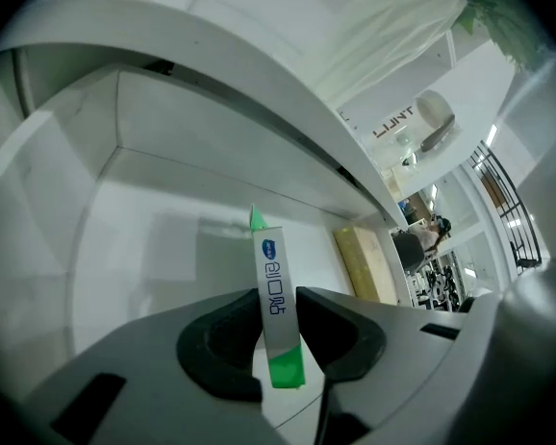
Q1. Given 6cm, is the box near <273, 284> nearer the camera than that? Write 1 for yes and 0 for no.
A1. 0

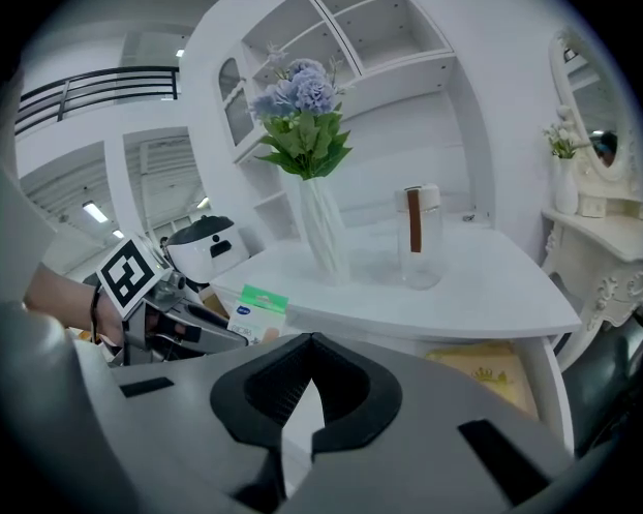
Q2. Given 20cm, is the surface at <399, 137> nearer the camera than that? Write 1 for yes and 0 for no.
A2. 0

